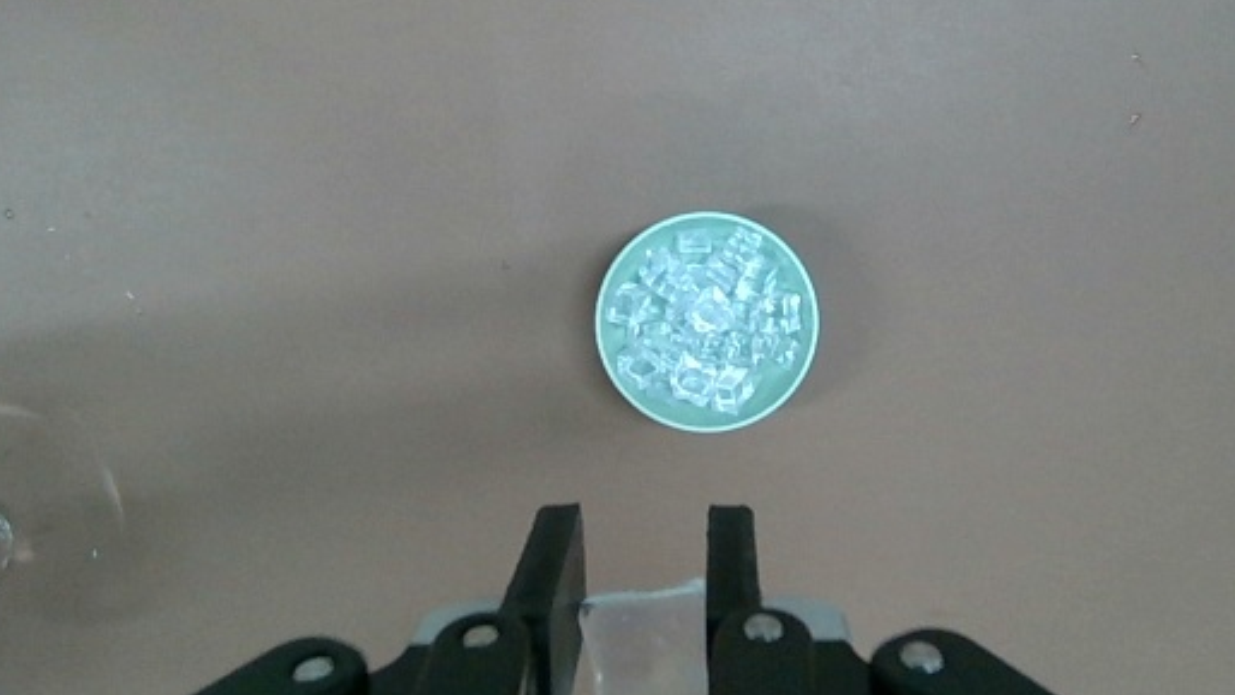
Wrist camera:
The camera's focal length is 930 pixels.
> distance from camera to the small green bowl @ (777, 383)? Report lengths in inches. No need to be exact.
About 22 inches.
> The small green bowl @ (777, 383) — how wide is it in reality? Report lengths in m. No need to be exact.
Approximately 0.13 metres.
